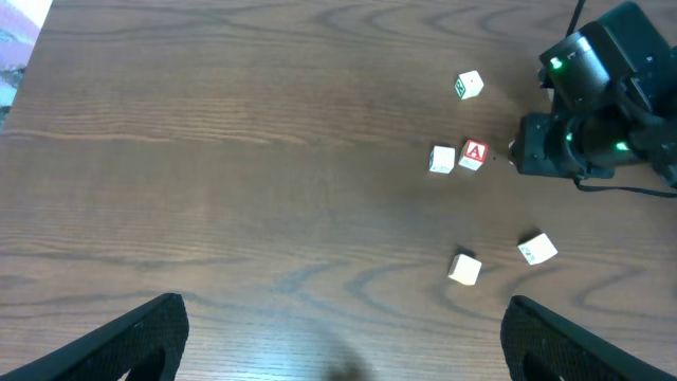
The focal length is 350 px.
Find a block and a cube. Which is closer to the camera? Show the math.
Block: pixel (463, 270), depth ≈ 44.9 cm
Cube: pixel (469, 86), depth ≈ 53.5 cm
Depths: 44.9 < 53.5
Closer: block
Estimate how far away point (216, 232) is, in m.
0.502
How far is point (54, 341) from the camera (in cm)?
46.0
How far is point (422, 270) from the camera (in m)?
0.479
